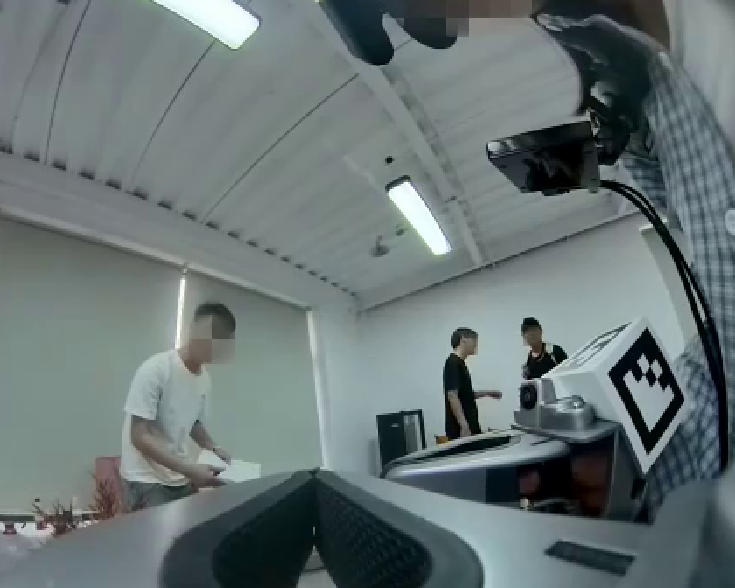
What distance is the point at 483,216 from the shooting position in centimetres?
295.6

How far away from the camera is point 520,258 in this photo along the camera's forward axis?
346.8cm

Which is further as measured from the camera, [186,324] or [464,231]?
[464,231]

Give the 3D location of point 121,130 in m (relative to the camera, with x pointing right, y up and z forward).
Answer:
(-1.572, 1.238, 1.229)

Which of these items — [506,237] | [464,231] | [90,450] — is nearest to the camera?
[90,450]

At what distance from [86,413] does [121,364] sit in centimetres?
45.8

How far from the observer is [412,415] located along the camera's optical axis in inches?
115.75

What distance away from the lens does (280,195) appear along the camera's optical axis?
2225mm

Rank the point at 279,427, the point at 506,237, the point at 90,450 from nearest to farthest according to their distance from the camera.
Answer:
the point at 90,450, the point at 279,427, the point at 506,237

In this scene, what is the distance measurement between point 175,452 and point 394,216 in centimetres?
269.3

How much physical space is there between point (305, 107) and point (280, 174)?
59.2cm

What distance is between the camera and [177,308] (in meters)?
1.996

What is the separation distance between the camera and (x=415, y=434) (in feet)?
9.318

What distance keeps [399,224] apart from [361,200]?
60.3 centimetres

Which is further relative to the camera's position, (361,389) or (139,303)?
(361,389)

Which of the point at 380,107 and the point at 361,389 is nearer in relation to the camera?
the point at 380,107

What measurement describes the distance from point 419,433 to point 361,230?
2.400m

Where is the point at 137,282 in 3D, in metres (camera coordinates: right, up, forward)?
(-1.937, 0.184, 1.750)

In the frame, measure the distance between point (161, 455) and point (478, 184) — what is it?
3059 mm

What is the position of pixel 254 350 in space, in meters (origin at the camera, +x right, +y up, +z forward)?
(-1.192, -0.587, 2.567)

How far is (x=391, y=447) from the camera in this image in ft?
9.549

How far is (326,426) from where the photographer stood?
2.877 metres

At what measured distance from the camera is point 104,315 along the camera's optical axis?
1.409 metres
